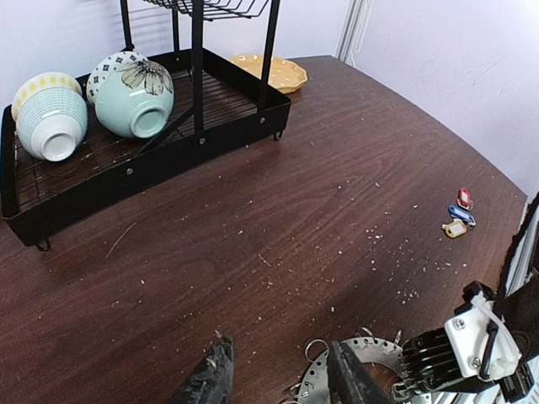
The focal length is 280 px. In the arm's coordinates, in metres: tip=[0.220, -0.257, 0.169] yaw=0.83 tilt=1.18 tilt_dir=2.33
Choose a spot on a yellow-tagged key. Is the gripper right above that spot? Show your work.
Yellow-tagged key: pixel (456, 229)
Spot straight below the gripper: (251, 394)
Error right in the image ~ 0.296 m
Error up in the image ~ 0.211 m
Image right, in the arm's axes = (cos(yaw), sin(yaw)) = (cos(0.83), sin(0.83)) = (0.675, 0.738)
Image up, in the arm's axes = (-sin(yaw), cos(yaw)) = (-0.738, 0.675)
Move = error right * image right + error up * image up = 0.296 * (0.675, 0.738) + 0.211 * (-0.738, 0.675) = (0.044, 0.361) m
New position = tip + move = (0.220, -0.257) + (0.044, 0.361) = (0.264, 0.104) m
Distance to move = sqrt(0.044**2 + 0.361**2) = 0.364 m
Lined up (within 0.02 m)? 0.364 >= 0.02, so no
